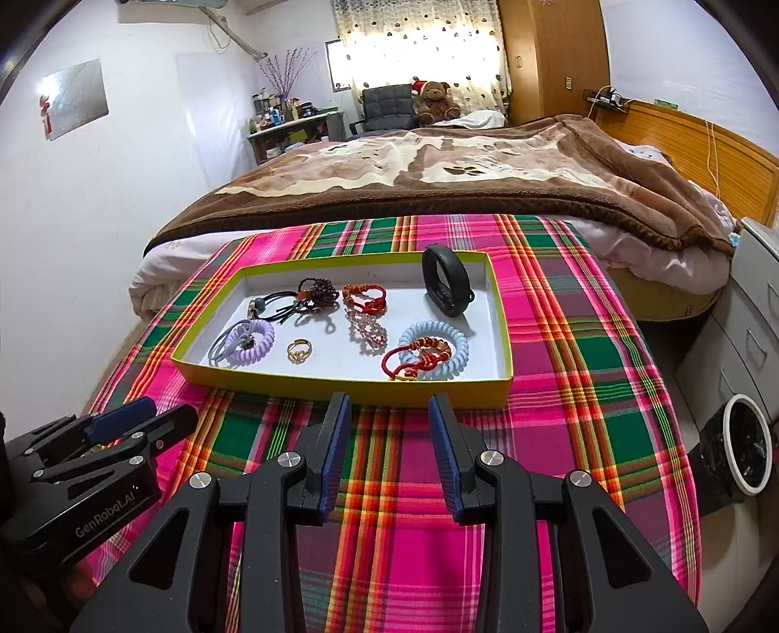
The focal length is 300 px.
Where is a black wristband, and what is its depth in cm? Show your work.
Position in the image: (453, 295)
Edges: (434, 244), (458, 315)
Apparent size = √((458 − 434)² + (315 − 244)²) = 75 px
Actual size ≈ 6.2 cm
Distance = focal length × actual size ÷ apparent size = 300 × 6.2 ÷ 75 = 24.8 cm
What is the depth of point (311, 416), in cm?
20.4
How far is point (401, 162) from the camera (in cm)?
96.8
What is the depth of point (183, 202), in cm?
139.8
